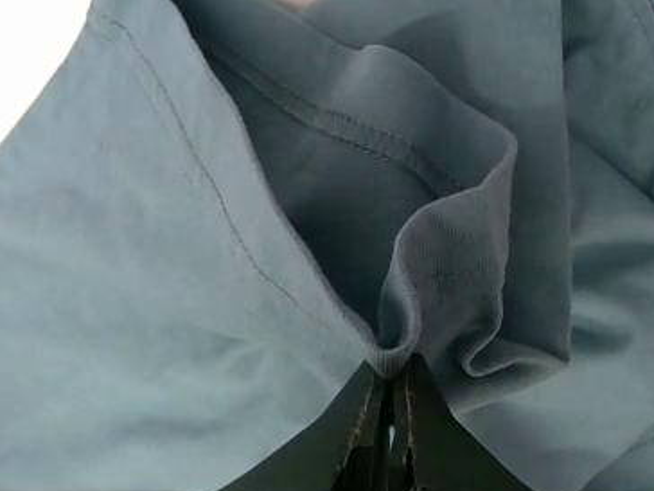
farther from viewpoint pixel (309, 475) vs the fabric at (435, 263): The fabric at (435, 263).
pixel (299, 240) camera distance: 20.2 cm.
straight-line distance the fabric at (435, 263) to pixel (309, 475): 8.3 cm.
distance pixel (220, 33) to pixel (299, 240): 6.1 cm.
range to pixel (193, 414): 28.7 cm.
